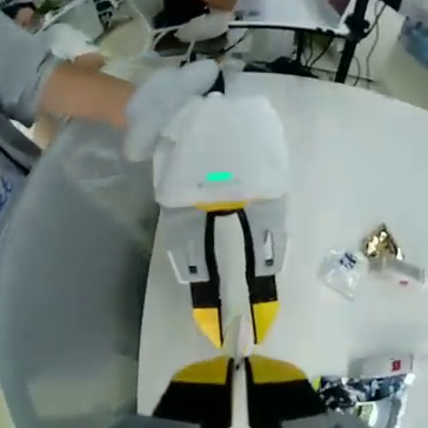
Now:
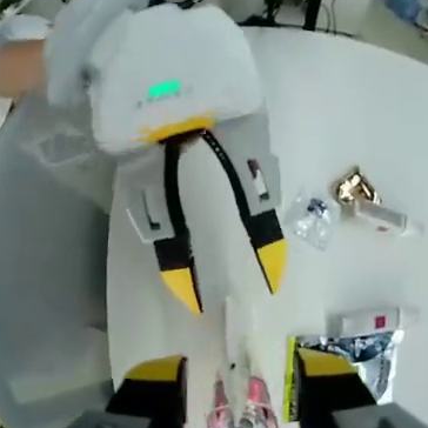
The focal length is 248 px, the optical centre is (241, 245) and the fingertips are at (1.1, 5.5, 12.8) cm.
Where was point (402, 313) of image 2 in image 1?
[415, 358]
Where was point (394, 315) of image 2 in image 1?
[408, 360]
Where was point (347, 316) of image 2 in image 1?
[367, 360]
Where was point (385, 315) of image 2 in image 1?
[400, 360]
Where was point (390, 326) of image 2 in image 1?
[405, 369]
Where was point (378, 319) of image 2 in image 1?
[394, 363]
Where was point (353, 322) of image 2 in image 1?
[372, 365]
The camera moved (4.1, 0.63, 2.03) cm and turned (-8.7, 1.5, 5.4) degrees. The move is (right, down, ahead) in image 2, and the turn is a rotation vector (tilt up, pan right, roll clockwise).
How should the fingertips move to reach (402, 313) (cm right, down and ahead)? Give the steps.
Same point in image 1: (415, 358)
Lens distortion: too large to triangulate
Depth by eye ≈ 24.9 cm
Right of the camera ≈ 19.9 cm
Down from the camera ≈ 8.3 cm
Offset = (right, down, depth) - fingertips = (19.9, 8.3, 24.9) - (1.1, 5.5, 12.8) = (18.8, 2.8, 12.1) cm
If I closed now, would that point be between the fingertips? no
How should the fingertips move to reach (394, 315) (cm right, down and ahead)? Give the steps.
Same point in image 1: (408, 360)
Lens distortion: too large to triangulate
Depth by eye ≈ 24.8 cm
Right of the camera ≈ 18.5 cm
Down from the camera ≈ 8.5 cm
Offset = (right, down, depth) - fingertips = (18.5, 8.5, 24.8) - (1.1, 5.5, 12.8) = (17.4, 3.0, 12.0) cm
If I closed now, would that point be between the fingertips? no
